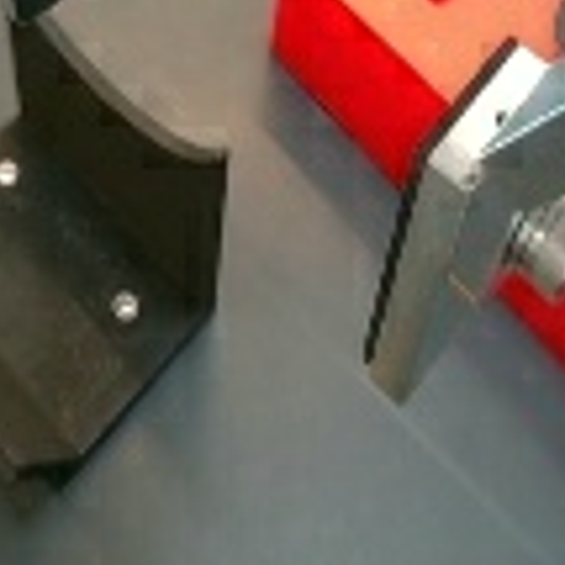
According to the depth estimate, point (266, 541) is 0.305 m from the camera.
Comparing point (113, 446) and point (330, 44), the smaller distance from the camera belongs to point (113, 446).
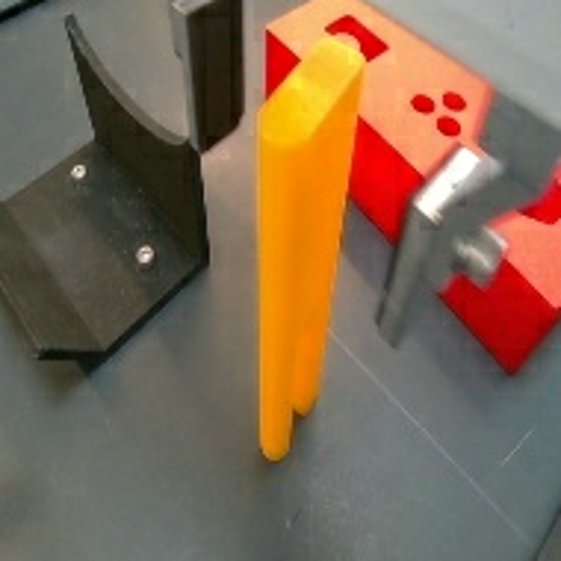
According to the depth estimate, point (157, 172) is 0.272 m from the camera.
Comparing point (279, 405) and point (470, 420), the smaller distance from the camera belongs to point (279, 405).
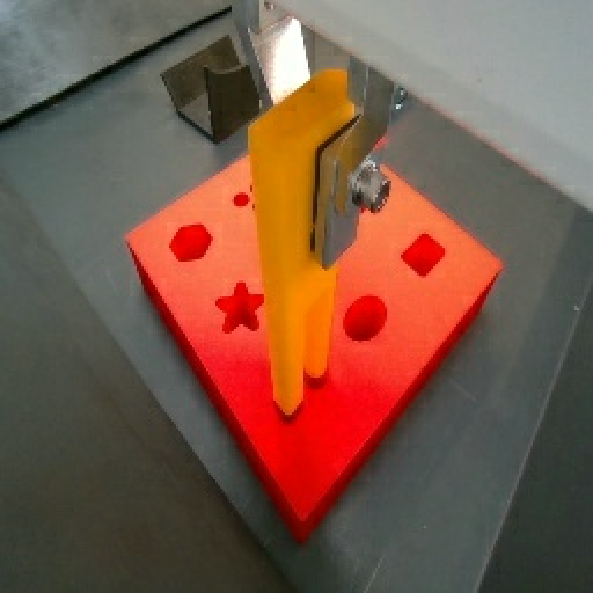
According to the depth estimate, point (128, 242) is 0.309 m from the camera.
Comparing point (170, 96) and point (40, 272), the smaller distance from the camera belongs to point (40, 272).
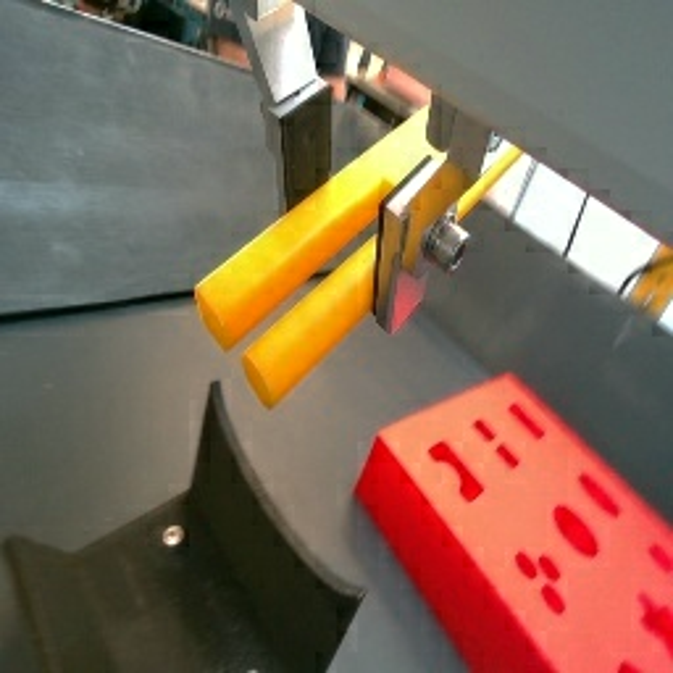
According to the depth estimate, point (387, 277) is 0.118 m from the camera.
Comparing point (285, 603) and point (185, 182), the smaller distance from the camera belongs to point (285, 603).
